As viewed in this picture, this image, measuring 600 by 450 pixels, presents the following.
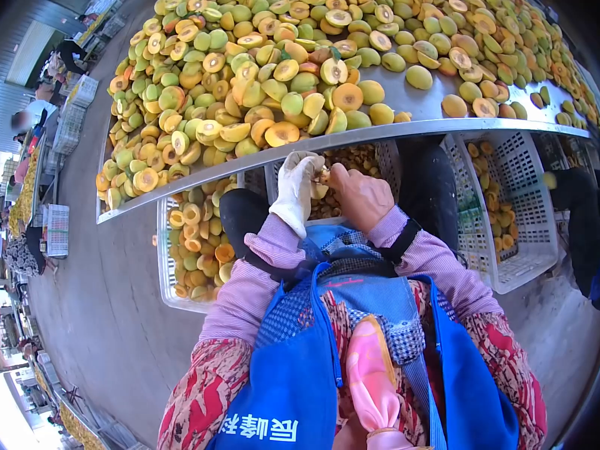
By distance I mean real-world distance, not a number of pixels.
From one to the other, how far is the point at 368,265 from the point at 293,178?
184 millimetres

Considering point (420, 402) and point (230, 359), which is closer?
point (420, 402)

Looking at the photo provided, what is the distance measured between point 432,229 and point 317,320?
0.297 m

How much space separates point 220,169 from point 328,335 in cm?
39.6

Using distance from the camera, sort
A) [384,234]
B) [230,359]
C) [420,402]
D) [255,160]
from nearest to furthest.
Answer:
1. [420,402]
2. [230,359]
3. [384,234]
4. [255,160]

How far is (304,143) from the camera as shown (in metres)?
0.410

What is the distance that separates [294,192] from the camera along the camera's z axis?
0.317 meters

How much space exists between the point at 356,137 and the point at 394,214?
16.5 cm

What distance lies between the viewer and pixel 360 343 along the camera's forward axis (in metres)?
0.165

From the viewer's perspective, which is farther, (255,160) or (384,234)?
(255,160)

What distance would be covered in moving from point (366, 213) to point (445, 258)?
5.40 inches

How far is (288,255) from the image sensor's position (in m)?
0.323

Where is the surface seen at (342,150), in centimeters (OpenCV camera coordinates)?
(16.4, -28.3, 83.7)

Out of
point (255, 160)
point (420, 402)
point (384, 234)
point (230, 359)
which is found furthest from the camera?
point (255, 160)

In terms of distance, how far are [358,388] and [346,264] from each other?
26.0 centimetres

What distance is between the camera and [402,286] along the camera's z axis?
9.25 inches

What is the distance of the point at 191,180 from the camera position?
1.548 feet

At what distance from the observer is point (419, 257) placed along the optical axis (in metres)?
0.282

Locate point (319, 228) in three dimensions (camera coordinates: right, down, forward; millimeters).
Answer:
(42, 7, 488)

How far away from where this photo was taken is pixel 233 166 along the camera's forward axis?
1.469 ft

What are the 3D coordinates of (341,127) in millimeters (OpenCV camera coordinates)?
(80, -185, 405)

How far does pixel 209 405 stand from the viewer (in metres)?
0.138
